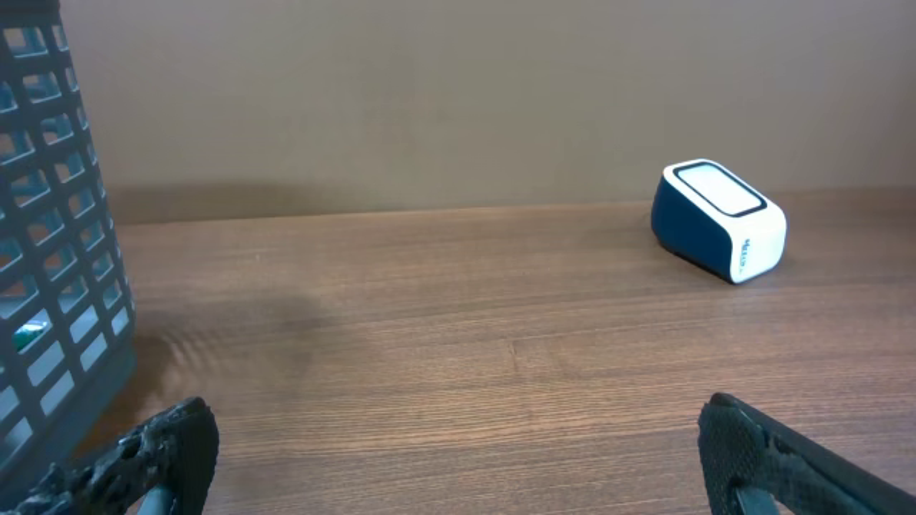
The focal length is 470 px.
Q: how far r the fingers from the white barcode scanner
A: 441 millimetres, roughly.
